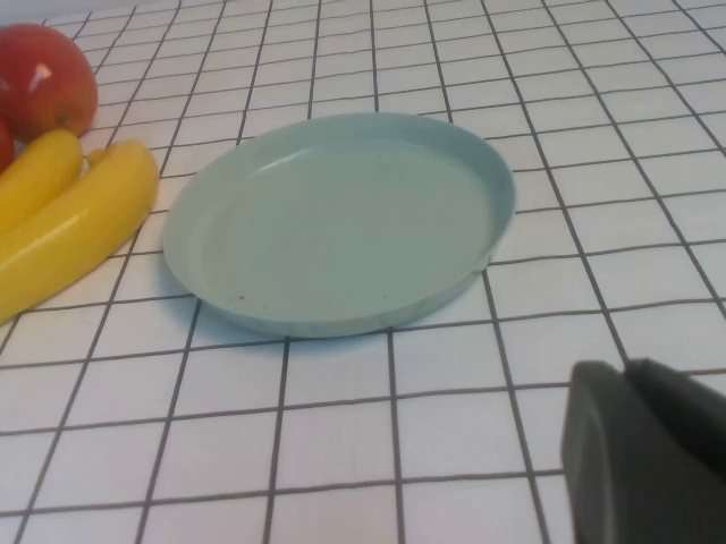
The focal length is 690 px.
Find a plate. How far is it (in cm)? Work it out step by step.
Position in the image: (338, 226)
Opposite edges: (165, 254), (513, 197)
Size in pixels = sqrt((513 - 165)^2 + (254 - 197)^2) = 353 px
Real size ≈ 19.1 cm
Distance = focal length * real size / size in pixels = 690 * 19.1 / 353 = 37.3 cm
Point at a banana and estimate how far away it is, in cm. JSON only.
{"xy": [61, 243], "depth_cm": 37.1}
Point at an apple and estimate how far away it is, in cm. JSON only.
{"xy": [49, 91], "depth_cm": 46.6}
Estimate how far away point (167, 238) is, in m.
0.379
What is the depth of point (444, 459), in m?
0.276
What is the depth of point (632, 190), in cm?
39.4
